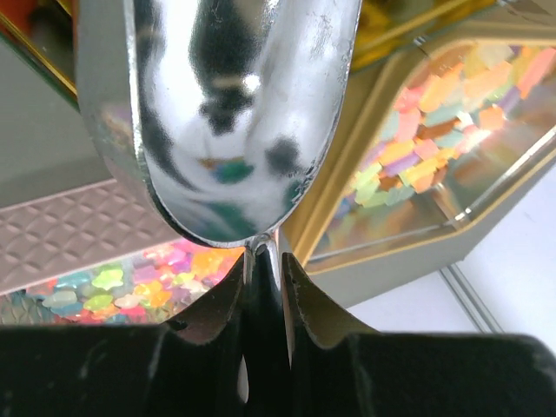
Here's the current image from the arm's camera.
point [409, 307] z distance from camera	69.7 cm
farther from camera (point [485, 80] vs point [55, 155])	point [485, 80]
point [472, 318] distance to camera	67.8 cm
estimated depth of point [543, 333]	56.4 cm
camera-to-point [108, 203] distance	17.6 cm
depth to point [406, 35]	12.7 cm
